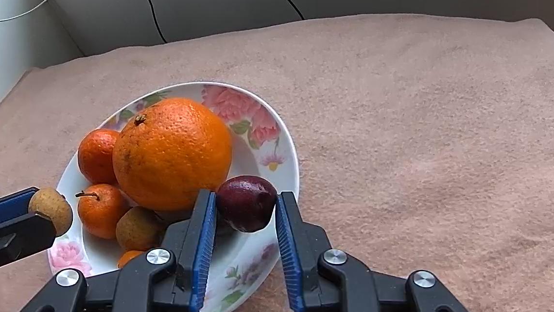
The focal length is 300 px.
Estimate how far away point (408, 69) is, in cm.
20.9
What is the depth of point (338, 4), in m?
0.388
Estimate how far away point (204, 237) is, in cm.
9.0
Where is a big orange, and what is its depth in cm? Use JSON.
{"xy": [173, 149], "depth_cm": 15.0}
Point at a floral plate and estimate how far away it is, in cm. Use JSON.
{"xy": [263, 147], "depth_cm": 17.6}
